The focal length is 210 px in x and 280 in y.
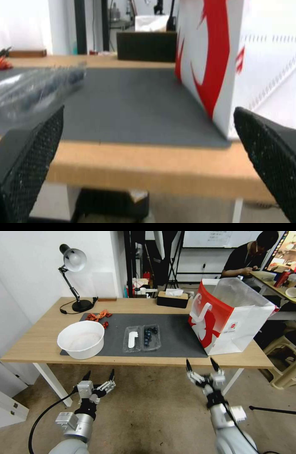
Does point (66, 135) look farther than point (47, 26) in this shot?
No

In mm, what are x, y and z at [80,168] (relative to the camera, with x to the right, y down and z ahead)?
(-78, 49, 229)

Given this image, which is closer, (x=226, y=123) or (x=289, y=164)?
(x=289, y=164)

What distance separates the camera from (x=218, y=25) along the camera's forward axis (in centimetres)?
27.6

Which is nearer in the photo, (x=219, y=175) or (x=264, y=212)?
(x=219, y=175)

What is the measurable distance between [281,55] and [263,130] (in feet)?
0.636

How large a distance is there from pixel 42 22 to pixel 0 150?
923mm

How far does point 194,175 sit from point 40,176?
16.9cm

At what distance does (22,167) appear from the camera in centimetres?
7.3

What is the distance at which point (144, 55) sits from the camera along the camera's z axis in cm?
74.7

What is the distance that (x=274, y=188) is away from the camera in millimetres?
95

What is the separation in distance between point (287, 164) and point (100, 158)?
19.2 centimetres

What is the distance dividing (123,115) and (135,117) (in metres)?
0.021

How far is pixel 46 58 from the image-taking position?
80.8 cm

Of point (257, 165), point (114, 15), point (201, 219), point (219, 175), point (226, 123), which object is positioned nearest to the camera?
point (257, 165)

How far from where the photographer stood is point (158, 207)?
1.283m

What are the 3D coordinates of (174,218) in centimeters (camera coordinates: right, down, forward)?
(15.4, 46.9, 122.1)

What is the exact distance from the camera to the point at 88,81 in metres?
0.505

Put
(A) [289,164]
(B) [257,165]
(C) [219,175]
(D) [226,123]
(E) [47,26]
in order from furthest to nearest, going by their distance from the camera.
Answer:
1. (E) [47,26]
2. (D) [226,123]
3. (C) [219,175]
4. (B) [257,165]
5. (A) [289,164]

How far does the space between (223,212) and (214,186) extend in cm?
120.2

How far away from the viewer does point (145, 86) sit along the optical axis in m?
0.474

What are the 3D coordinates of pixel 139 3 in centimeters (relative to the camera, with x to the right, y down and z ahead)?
(-11.8, -109.1, 271.3)

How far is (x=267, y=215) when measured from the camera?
1278mm
